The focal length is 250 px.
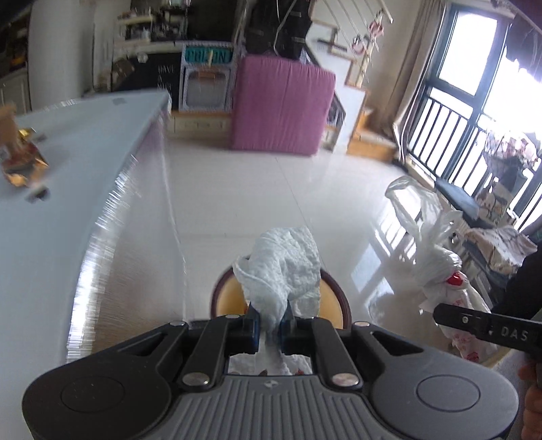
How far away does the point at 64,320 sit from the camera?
0.330 ft

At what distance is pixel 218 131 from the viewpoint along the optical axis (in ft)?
6.266

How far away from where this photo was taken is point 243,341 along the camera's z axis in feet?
0.301

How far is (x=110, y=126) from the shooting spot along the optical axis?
0.276 m

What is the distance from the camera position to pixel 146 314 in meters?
0.278

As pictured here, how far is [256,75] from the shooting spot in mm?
1455

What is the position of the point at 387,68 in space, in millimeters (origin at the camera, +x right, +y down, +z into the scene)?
(1255, -1908, 1981)

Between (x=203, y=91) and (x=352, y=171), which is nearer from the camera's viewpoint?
(x=203, y=91)

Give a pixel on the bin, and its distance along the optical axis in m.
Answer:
(334,298), 0.472 m

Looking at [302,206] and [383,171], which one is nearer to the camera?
[302,206]

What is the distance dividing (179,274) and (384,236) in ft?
4.390

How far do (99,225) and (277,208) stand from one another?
1.324 meters

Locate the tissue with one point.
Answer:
[288, 264]

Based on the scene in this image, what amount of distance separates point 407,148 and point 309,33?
5.453 feet

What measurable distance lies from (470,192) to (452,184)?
0.616m

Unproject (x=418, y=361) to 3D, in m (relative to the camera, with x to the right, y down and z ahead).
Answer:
(0.044, 0.034, 0.060)

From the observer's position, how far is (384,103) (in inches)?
90.28

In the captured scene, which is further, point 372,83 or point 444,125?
point 372,83

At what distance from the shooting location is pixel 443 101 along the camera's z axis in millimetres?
1777
